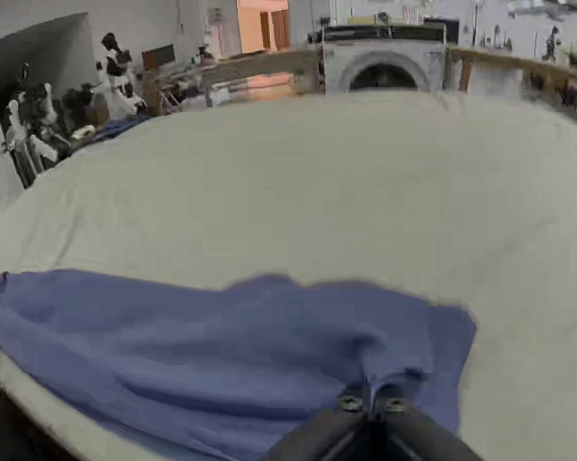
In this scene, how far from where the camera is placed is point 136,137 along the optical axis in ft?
3.215

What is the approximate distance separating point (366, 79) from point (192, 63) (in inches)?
118.79

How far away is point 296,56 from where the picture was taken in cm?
141.2

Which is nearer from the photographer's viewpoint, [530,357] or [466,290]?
[530,357]

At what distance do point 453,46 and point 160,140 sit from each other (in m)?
1.298

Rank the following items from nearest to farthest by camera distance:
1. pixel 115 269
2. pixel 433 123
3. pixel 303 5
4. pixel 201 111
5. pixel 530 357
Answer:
pixel 530 357 < pixel 115 269 < pixel 433 123 < pixel 201 111 < pixel 303 5

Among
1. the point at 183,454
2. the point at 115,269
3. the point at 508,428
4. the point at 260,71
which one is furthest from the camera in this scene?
the point at 260,71

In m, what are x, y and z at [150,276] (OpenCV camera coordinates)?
(-0.150, 0.045, 0.299)

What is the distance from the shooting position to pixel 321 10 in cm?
492.8

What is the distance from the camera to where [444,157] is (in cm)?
41.0

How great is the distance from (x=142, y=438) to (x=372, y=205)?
32.6 centimetres

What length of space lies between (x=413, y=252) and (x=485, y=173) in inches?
8.70

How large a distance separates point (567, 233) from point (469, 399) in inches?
9.63

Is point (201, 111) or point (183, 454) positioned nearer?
point (183, 454)

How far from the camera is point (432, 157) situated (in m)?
0.416

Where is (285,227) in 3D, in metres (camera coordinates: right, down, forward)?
(-0.003, -0.003, 0.322)

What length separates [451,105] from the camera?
2.270ft

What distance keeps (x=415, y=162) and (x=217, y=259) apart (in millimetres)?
311

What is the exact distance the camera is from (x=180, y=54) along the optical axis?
531.0 centimetres

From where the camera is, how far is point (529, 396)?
11.9cm

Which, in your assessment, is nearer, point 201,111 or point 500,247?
point 500,247

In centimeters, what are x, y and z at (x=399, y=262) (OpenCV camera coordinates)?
(9.7, 2.8, 24.6)

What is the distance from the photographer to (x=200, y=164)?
0.555 metres
